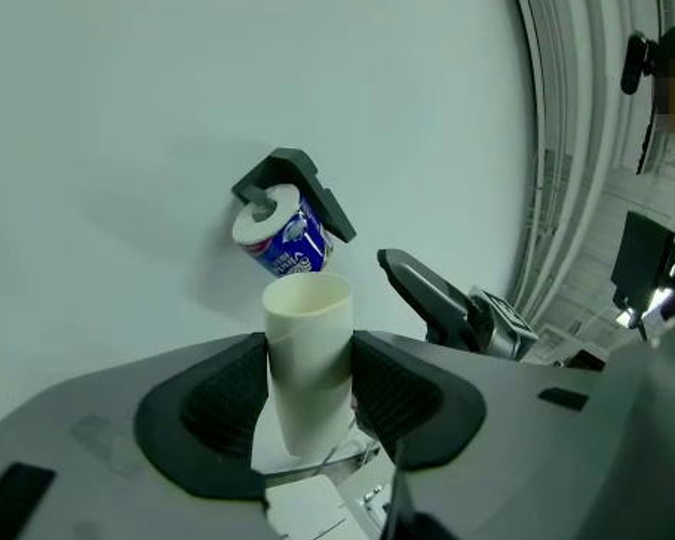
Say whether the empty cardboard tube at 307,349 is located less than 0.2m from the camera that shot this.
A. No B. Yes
B

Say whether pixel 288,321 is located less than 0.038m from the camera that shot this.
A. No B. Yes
A

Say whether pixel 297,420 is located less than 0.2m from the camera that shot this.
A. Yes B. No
A

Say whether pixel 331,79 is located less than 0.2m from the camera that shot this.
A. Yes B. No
B

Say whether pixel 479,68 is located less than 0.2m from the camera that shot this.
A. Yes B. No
B

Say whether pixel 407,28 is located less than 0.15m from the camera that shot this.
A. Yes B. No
B

